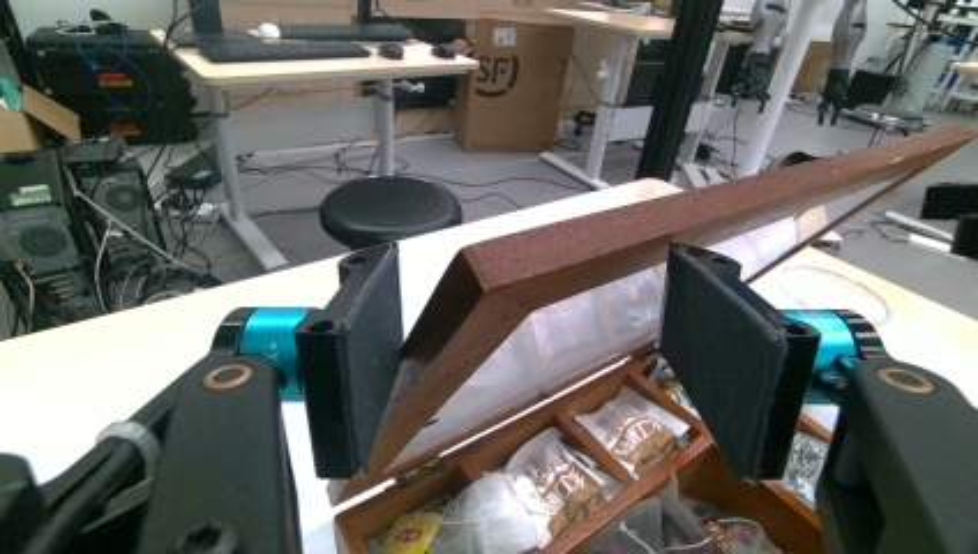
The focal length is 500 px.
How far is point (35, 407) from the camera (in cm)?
31.4
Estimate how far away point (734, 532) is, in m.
0.242
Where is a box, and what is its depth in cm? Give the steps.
Pixel: (508, 95)
Edges: (457, 82), (561, 92)
Size in pixels = sqrt((561 - 457)^2 + (92 - 82)^2) = 104 px
Real size ≈ 55.1 cm
Distance from the camera = focal length * real size / size in pixels = 500 * 55.1 / 104 = 264.9 cm
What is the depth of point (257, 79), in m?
1.198
